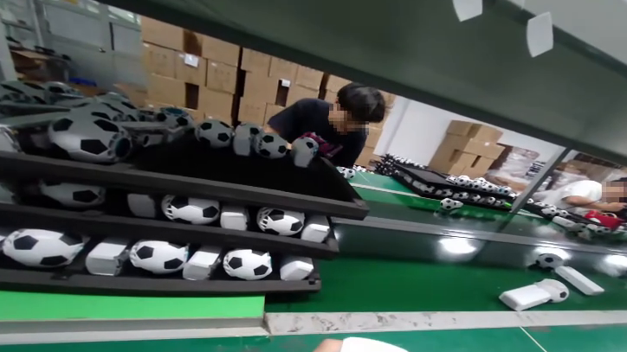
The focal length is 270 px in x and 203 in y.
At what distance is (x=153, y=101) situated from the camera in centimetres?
508.3

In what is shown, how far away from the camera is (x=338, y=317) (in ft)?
1.092

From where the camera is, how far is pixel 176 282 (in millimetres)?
323

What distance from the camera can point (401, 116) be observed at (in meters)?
6.133

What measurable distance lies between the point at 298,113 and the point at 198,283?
1185 mm

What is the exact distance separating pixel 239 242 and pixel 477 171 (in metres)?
6.636

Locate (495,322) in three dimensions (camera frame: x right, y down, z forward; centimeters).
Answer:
(30.7, 32.2, 35.4)

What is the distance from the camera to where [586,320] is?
0.399 meters

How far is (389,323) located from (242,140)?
19.11 inches

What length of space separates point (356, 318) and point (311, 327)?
0.067m

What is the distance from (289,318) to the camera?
0.324 m

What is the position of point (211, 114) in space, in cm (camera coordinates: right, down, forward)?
(-149.4, -116.4, 478.1)

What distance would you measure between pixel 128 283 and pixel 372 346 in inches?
12.00

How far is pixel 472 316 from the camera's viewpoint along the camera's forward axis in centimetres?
36.5

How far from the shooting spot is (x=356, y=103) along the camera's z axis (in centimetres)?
118.5

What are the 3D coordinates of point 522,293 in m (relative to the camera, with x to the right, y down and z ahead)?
(0.415, 0.301, 0.425)

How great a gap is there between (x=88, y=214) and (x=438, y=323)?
1.649 ft

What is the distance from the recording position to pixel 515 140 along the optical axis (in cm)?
607.2
